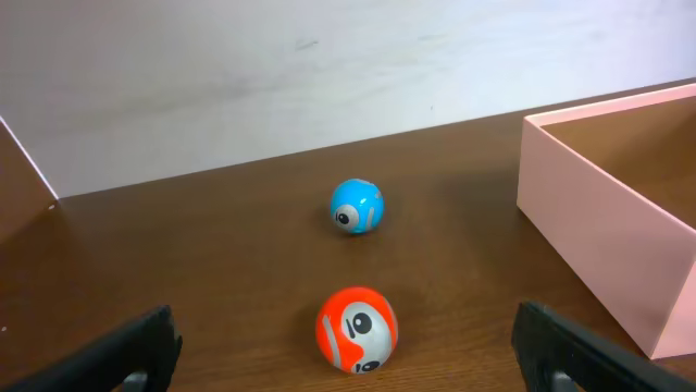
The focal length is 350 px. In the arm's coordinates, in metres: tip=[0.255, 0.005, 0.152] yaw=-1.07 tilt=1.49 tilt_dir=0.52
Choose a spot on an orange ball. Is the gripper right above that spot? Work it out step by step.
Orange ball: pixel (348, 359)
Where the gripper would land: below the picture
Offset right in the picture ~ -0.023 m
Offset up in the picture ~ 0.076 m
Picture right, in the arm's axes = (cos(yaw), sin(yaw)) = (cos(-1.07), sin(-1.07)) = (0.480, -0.877)
Picture up, in the arm's axes = (-sin(yaw), cos(yaw)) = (0.877, 0.480)
Move = offset right * picture right + offset up * picture up = -0.023 * (0.480, -0.877) + 0.076 * (0.877, 0.480) = (0.056, 0.057) m
Target = tip + move = (0.255, 0.005) + (0.056, 0.057) = (0.311, 0.062) m
Length of the move = sqrt(0.056**2 + 0.057**2) = 0.080 m
Lined up (within 0.02 m)? 0.080 >= 0.02, so no
